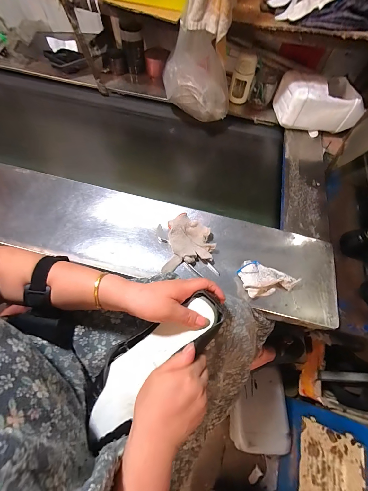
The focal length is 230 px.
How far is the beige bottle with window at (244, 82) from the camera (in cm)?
82.5
